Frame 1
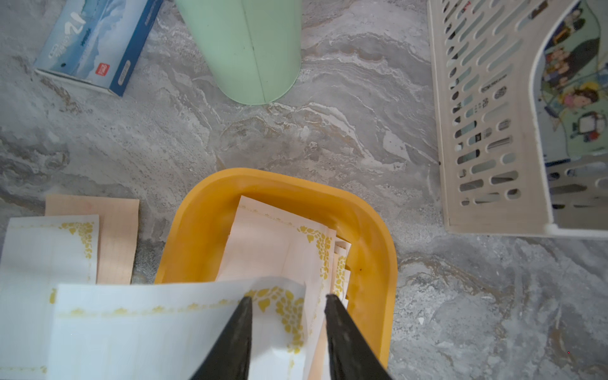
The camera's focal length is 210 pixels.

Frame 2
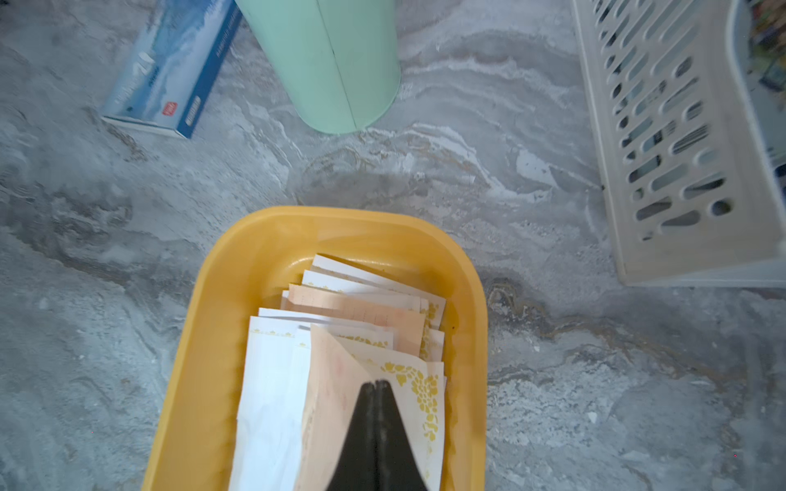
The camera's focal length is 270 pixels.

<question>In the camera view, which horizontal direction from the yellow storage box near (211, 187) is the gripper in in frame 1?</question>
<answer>right</answer>
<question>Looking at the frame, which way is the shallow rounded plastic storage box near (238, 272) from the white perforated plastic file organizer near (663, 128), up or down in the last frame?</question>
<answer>down</answer>
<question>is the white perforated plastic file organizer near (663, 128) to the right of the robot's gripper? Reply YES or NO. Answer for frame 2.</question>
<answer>YES</answer>
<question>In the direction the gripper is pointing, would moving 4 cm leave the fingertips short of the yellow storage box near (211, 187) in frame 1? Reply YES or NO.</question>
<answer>YES</answer>
